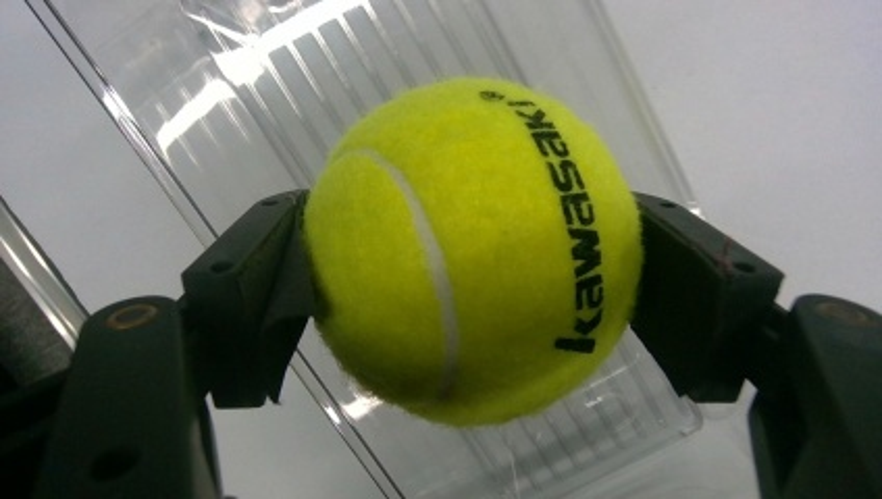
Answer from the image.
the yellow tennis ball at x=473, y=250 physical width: 2.0 in
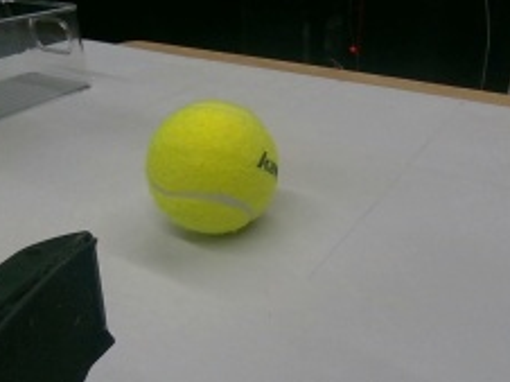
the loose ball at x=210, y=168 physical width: 2.5 in
